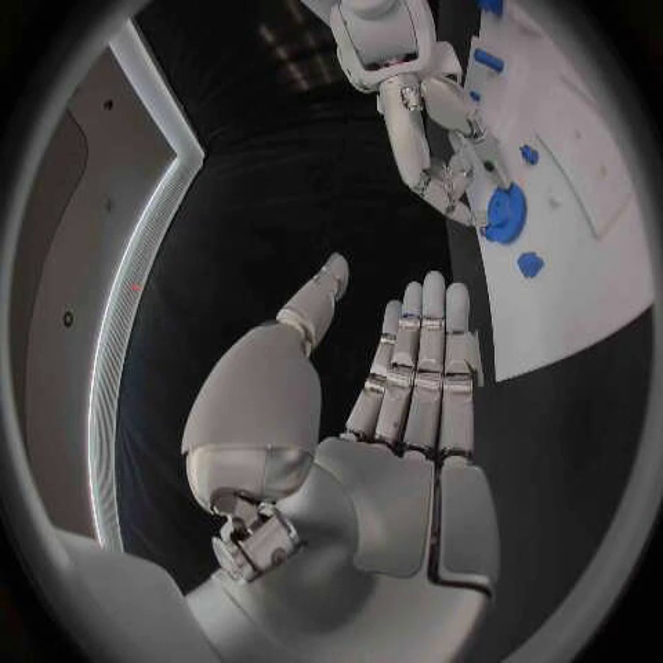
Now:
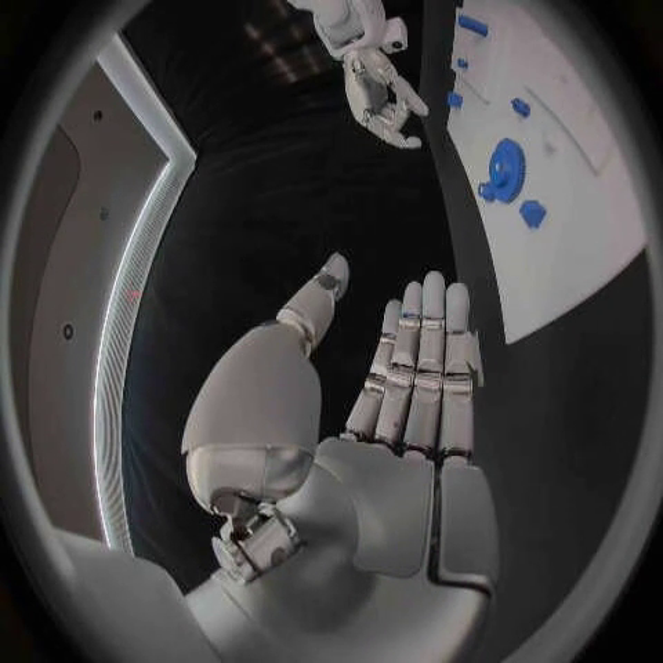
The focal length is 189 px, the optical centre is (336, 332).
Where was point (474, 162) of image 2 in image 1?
[476, 197]
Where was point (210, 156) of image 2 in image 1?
[219, 156]
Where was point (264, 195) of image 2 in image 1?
[269, 202]
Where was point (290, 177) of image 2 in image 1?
[296, 186]
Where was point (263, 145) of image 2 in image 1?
[271, 150]
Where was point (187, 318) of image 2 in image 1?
[187, 318]
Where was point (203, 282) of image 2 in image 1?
[205, 284]
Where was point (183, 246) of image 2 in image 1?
[186, 245]
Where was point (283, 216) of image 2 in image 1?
[287, 225]
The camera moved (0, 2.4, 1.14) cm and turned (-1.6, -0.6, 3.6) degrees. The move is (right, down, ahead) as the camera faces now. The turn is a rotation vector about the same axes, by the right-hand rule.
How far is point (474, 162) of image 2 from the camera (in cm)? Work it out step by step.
Match in image 1: (476, 197)
Lens distortion: too large to triangulate
Estimated depth ≈ 21.0 cm
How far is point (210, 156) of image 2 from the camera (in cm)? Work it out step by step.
Match in image 1: (219, 156)
Lens distortion: too large to triangulate
Estimated depth ≈ 111.9 cm
